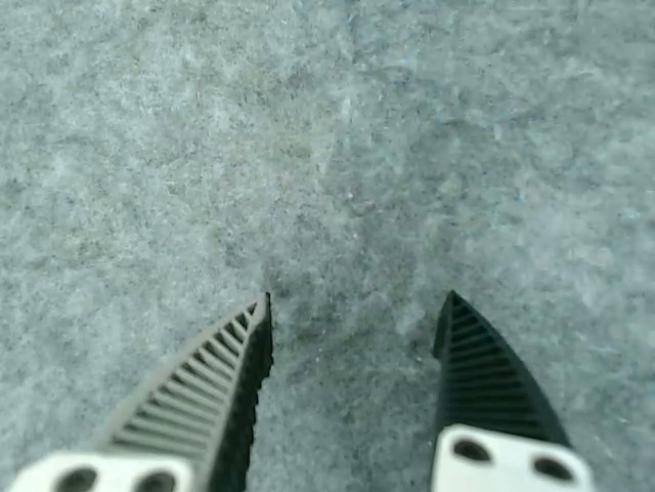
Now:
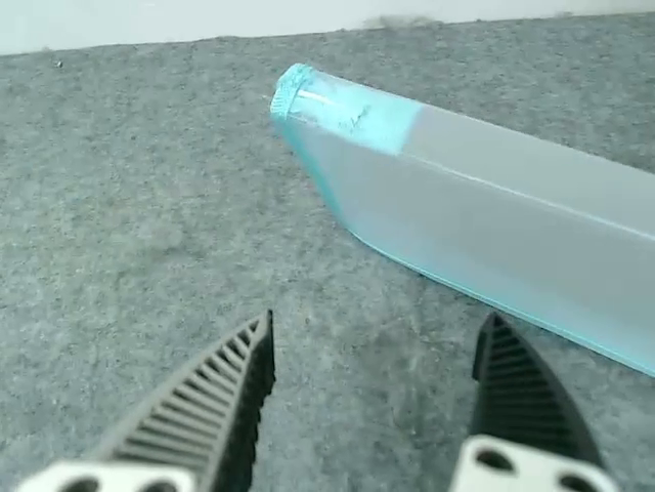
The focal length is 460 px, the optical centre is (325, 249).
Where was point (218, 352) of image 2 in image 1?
on the gripper
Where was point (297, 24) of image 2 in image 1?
out of view
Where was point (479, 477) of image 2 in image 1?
on the gripper
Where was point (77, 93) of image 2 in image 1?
out of view
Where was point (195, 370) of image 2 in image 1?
on the gripper
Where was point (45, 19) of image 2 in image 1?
out of view
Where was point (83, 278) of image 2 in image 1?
out of view
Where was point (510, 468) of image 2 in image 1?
on the gripper
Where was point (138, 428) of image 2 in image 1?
on the gripper
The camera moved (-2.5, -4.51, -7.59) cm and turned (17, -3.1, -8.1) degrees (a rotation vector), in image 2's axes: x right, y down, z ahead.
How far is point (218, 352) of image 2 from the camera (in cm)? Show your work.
In image 1: it moves with the camera, so can't triangulate
Estimated depth ≈ 10.8 cm
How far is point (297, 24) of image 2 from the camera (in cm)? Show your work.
In image 1: out of view, so can't triangulate
Estimated depth ≈ 36.3 cm
